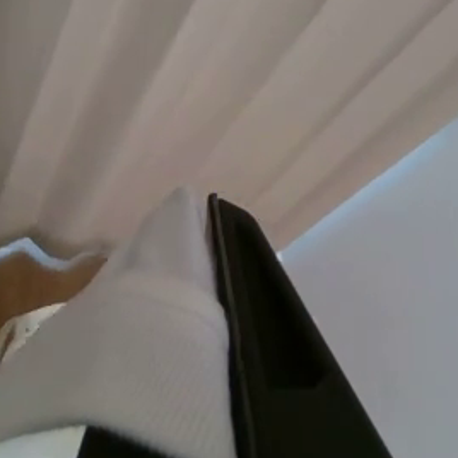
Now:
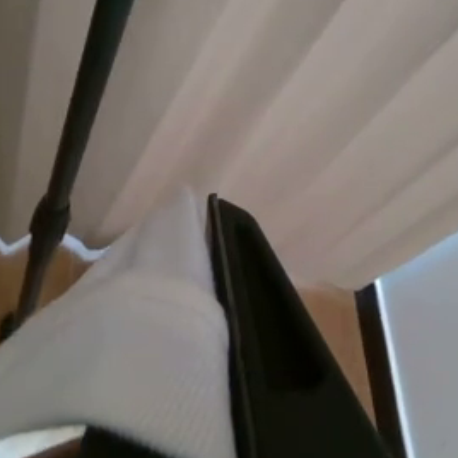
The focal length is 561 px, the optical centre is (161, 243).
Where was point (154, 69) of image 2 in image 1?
[14, 61]
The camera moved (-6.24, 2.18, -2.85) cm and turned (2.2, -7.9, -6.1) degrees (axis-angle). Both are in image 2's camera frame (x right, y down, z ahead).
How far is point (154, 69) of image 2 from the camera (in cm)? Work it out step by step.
Match in image 1: (14, 61)
Lens distortion: small
Without the rotation = (14, 61) rotated by (-2.2, 7.9, 6.1) degrees = (114, 78)
Disparity in x = 114 - 154 = -40 px
Pixels from centre = 114 - 161 = -47 px
Depth = (focal length × move right - pixels from centre × move ahead) / disparity = (561 × (-6.24) - (-47) × (-2.85)) / (-40) = (-3500.64 - 133.95) / (-40) = -3634.59 / (-40) = 90.9 cm
